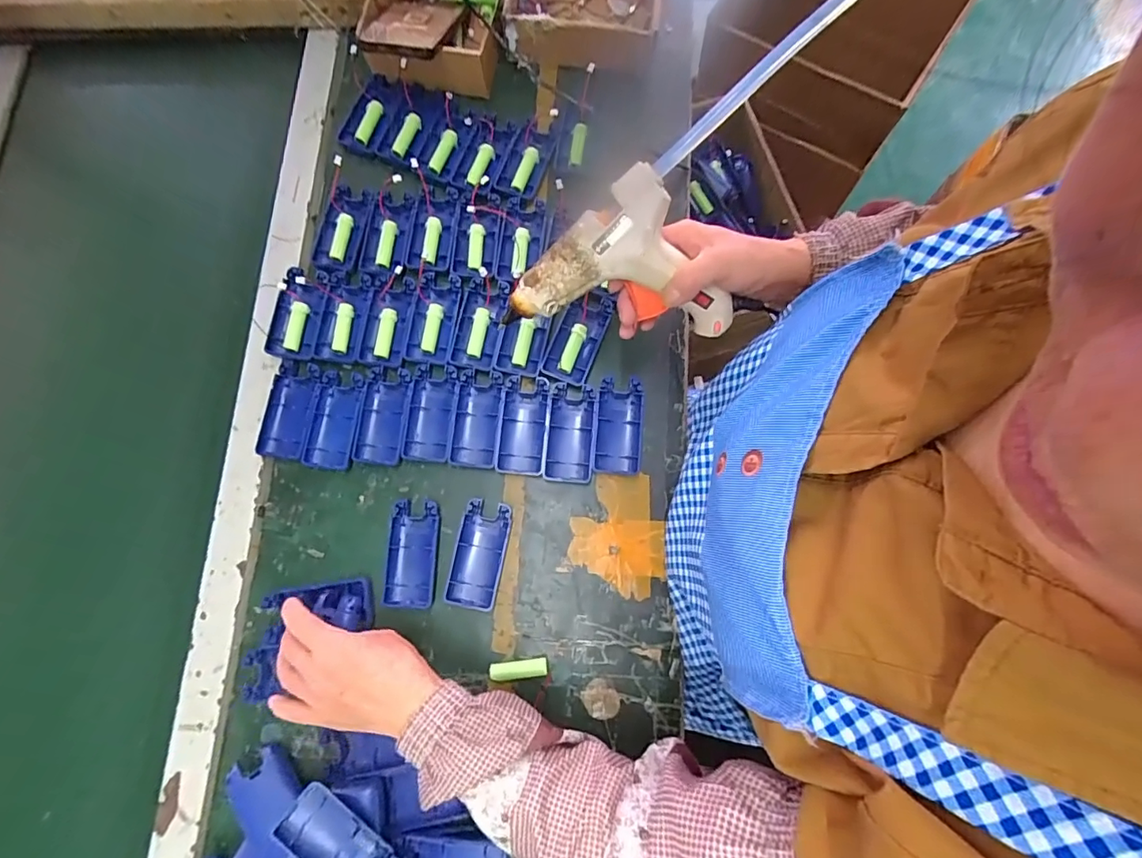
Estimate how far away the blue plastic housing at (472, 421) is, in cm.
49.5
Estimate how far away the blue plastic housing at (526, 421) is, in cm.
49.2
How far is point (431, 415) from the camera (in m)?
0.491
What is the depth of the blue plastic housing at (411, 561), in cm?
47.1
